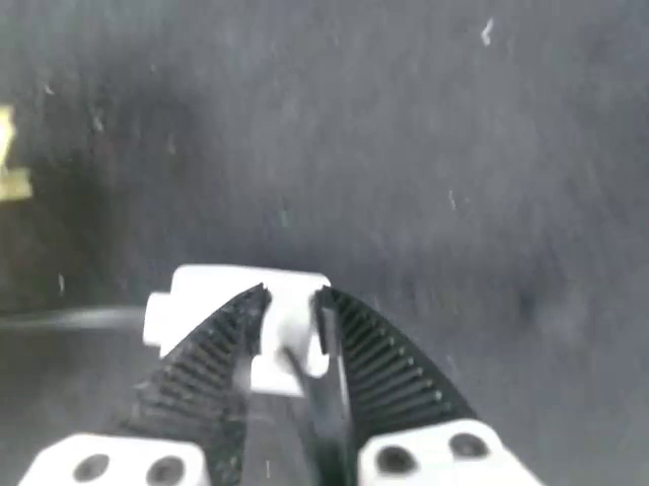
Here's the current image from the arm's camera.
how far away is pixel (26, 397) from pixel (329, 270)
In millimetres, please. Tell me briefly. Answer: Between pixel (329, 270) and pixel (26, 397), the distance is 124 millimetres.
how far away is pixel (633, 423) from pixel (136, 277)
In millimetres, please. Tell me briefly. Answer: Between pixel (136, 277) and pixel (633, 423), the distance is 160 millimetres.
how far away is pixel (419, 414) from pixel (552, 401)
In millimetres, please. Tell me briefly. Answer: Between pixel (552, 401) and pixel (419, 414), the distance is 83 millimetres.
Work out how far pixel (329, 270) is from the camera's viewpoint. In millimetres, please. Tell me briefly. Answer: Judging by eye, pixel (329, 270) is 126 millimetres from the camera.
